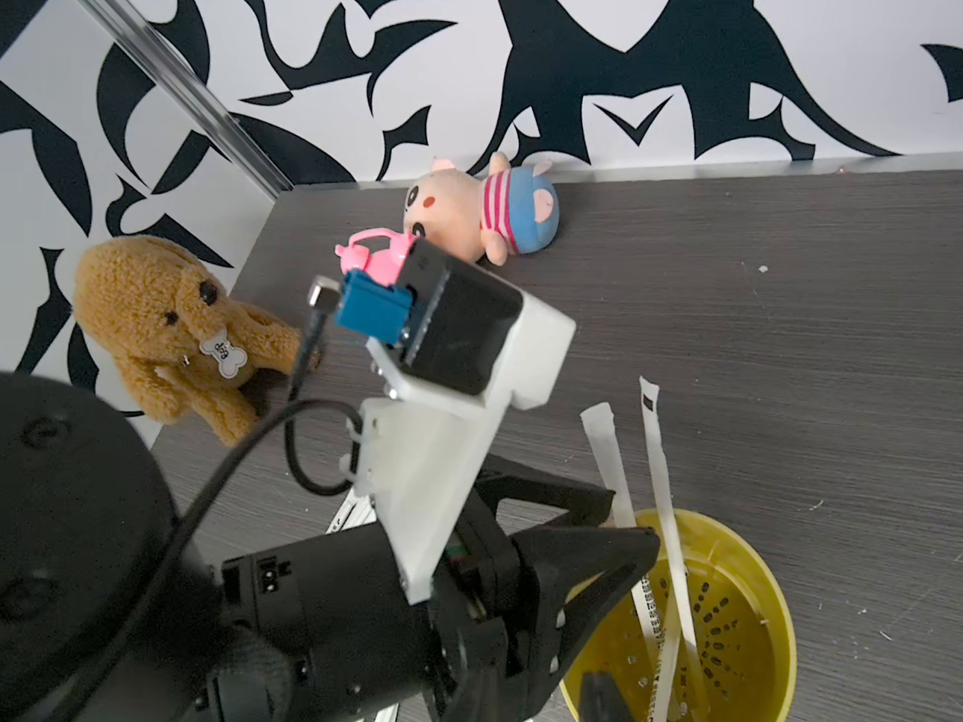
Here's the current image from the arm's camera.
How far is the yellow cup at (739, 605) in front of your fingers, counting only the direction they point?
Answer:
13.7 cm
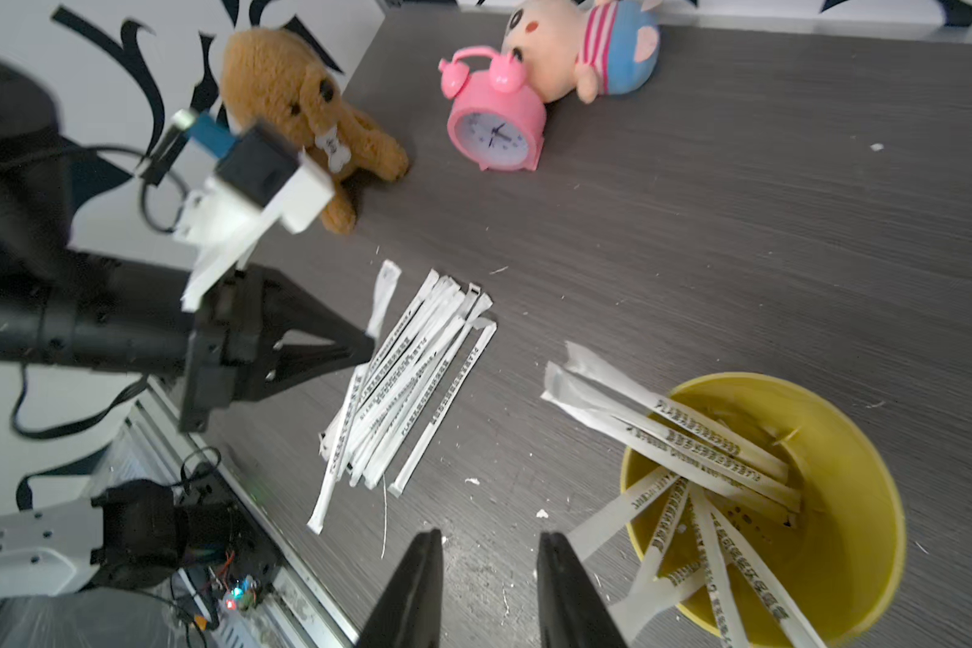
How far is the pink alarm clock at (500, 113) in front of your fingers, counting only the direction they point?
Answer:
39.2 cm
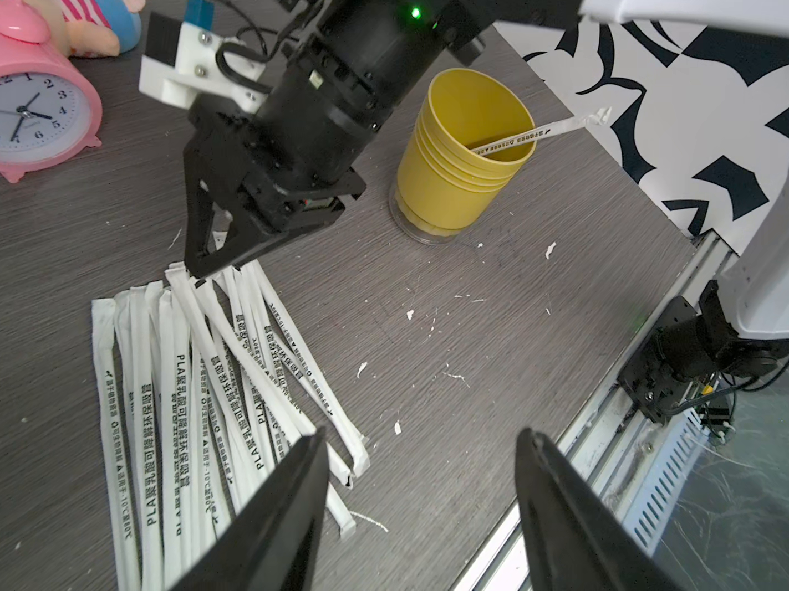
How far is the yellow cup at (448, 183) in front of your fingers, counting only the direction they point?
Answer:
28.4 cm
